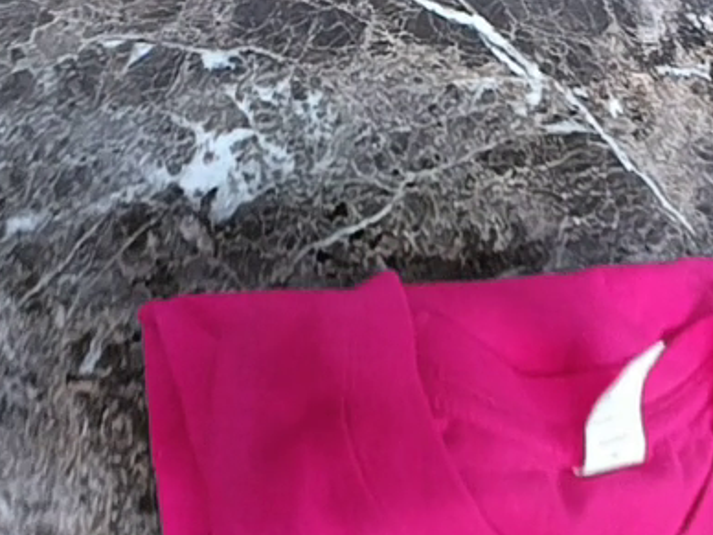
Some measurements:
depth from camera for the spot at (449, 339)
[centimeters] 16.2 cm
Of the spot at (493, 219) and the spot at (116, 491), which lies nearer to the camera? the spot at (116, 491)
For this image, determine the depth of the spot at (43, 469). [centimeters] 14.4 cm
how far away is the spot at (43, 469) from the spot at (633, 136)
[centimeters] 23.8 cm
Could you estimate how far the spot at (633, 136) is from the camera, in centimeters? 23.6 cm
